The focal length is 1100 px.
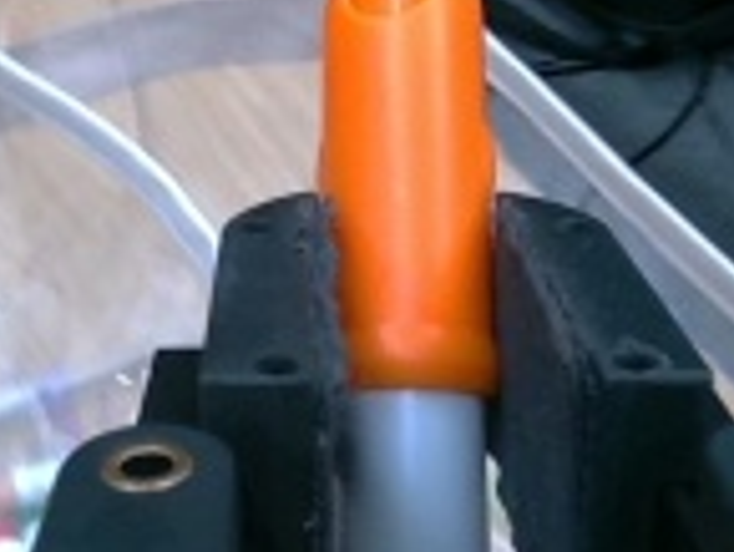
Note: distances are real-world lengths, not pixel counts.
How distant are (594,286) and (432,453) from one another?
0.068ft

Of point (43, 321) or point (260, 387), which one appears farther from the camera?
point (43, 321)

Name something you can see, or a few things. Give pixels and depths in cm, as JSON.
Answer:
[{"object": "orange marker", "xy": [407, 154], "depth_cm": 10.9}]

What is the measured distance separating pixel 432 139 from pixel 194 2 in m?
0.252

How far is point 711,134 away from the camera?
1802mm

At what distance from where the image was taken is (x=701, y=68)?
1.925m

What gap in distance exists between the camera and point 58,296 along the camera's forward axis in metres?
0.446

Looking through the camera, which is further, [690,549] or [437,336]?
[437,336]

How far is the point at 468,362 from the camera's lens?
99 mm

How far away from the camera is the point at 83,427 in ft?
1.343

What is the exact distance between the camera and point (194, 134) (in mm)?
534

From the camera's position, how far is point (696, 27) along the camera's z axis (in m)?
1.881

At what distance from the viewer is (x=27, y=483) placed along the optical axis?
37.9 cm

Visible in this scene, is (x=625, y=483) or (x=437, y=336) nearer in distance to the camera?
(x=625, y=483)

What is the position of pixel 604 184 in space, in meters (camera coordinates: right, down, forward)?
(0.054, -0.021, 0.253)

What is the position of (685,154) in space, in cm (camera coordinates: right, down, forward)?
(50.0, -19.3, 174.7)

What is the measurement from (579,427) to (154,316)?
38.6 centimetres
